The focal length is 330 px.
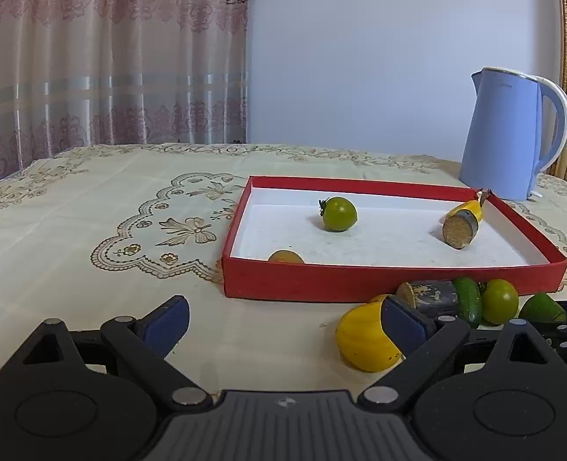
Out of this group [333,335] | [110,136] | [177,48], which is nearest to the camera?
[333,335]

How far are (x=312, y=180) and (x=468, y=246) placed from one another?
198 millimetres

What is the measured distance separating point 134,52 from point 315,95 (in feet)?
2.40

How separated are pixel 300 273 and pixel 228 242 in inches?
2.45

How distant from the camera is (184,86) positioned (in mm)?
1115

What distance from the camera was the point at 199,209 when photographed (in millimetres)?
374

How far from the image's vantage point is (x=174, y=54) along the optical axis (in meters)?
0.99

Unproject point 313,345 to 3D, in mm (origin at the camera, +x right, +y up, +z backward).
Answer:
(18, -71, -193)

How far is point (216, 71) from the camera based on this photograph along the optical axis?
122.6 cm

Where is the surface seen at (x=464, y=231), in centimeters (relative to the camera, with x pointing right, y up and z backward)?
(18.6, -0.2, -29.9)

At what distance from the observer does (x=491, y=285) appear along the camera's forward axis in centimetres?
20.6

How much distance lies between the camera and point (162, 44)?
3.043 feet

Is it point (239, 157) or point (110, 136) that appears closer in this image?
point (239, 157)

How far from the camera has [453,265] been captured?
11.12 inches

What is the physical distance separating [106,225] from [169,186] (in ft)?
0.45

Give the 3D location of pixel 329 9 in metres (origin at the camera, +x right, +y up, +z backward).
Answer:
(0.183, 0.883, -1.089)

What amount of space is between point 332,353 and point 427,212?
26.7 cm

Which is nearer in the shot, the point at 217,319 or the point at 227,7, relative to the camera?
the point at 217,319

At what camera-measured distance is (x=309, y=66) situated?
1.22 m

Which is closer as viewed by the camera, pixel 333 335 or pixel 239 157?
pixel 333 335

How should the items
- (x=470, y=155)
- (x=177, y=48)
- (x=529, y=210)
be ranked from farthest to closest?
(x=177, y=48), (x=470, y=155), (x=529, y=210)

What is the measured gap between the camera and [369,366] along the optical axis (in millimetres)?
168

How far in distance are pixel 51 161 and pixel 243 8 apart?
41.94 inches
